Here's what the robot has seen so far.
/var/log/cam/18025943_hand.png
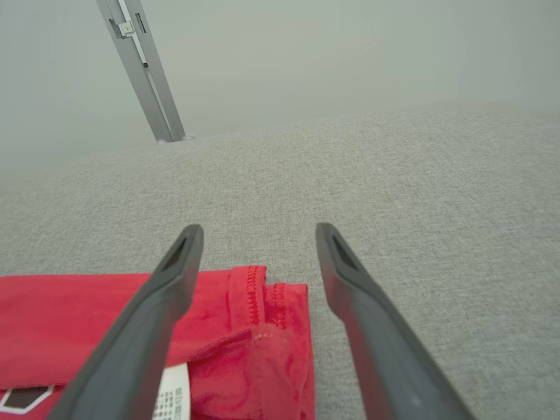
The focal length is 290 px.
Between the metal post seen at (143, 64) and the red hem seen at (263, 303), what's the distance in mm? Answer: ~634 millimeters
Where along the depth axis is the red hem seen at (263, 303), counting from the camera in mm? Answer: ~150 millimeters
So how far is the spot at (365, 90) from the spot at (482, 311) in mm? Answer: ~600 millimeters
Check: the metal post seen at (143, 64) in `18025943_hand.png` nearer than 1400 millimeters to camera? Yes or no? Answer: Yes
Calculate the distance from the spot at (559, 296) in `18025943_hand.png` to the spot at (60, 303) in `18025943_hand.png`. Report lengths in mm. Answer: ~289 millimeters
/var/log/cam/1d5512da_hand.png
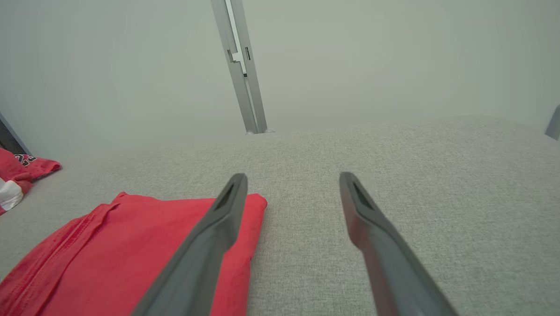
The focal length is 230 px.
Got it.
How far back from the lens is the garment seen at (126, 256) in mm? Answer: ~202 millimeters
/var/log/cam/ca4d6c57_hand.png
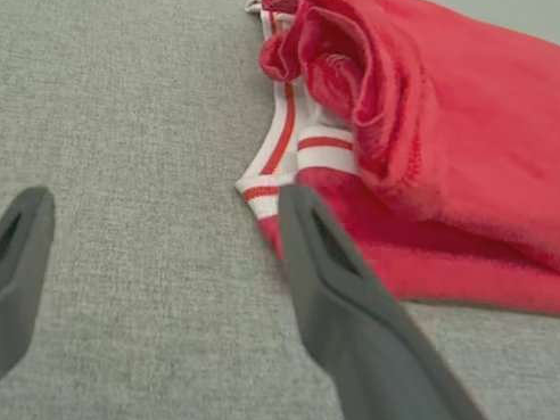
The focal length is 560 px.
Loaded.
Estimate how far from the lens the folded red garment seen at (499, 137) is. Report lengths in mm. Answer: ~203 millimeters
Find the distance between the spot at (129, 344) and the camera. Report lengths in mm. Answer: ~138 millimeters
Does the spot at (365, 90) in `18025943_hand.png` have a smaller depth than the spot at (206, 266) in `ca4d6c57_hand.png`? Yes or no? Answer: No
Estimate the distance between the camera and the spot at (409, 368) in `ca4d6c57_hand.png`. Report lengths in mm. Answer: ~79 millimeters
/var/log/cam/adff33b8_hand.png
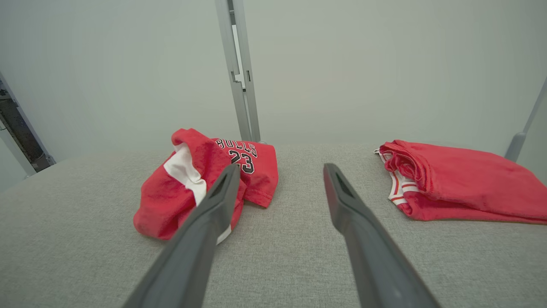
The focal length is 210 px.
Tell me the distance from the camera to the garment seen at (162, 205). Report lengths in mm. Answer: ~231 millimeters
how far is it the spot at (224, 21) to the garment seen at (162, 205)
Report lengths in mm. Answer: ~635 millimeters
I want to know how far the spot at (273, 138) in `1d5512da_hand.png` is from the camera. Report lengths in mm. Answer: ~437 millimeters
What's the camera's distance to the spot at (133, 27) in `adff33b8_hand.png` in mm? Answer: ~688 millimeters
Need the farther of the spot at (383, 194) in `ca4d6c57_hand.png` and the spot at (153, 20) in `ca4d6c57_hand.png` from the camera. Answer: The spot at (153, 20) in `ca4d6c57_hand.png`
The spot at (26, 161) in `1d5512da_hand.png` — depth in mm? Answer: ~459 millimeters
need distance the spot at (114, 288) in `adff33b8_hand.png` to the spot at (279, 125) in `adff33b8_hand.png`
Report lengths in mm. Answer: ~657 millimeters
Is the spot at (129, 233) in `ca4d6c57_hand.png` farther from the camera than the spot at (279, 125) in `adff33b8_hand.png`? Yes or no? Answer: No
